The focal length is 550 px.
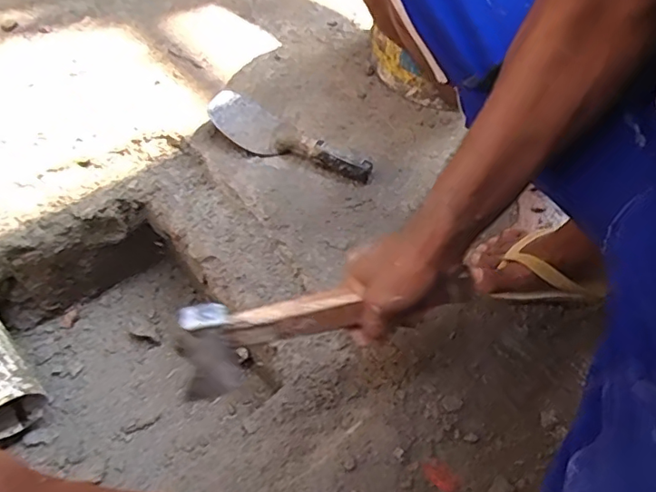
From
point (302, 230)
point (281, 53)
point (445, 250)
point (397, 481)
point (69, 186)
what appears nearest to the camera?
point (445, 250)

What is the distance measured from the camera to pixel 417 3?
1.585ft

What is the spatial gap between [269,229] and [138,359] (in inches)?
12.77

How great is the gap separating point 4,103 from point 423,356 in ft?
2.419

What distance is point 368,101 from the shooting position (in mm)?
909

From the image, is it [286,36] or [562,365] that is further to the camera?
[286,36]

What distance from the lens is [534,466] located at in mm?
543

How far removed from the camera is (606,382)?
0.302 m

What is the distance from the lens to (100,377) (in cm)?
85.4

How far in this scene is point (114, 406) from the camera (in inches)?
32.35

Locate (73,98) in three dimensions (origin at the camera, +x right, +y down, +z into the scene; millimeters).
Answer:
(-410, -238, 911)

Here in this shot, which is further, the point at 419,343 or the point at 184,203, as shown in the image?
the point at 184,203

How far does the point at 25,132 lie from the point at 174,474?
53.4cm

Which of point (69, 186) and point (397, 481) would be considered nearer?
point (397, 481)

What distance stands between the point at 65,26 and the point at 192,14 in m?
0.226

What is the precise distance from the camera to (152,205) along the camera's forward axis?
80.9 cm

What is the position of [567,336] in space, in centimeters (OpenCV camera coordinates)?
(28.4, 10.7, 63.6)

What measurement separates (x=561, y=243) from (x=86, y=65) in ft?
2.682

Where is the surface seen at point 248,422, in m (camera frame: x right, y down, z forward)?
(-0.087, 0.194, 0.608)

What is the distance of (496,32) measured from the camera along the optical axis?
0.468m

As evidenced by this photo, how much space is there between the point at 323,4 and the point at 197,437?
827 mm

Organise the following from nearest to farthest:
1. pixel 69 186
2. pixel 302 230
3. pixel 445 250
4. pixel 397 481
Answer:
1. pixel 445 250
2. pixel 397 481
3. pixel 302 230
4. pixel 69 186

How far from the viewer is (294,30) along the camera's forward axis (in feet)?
3.359
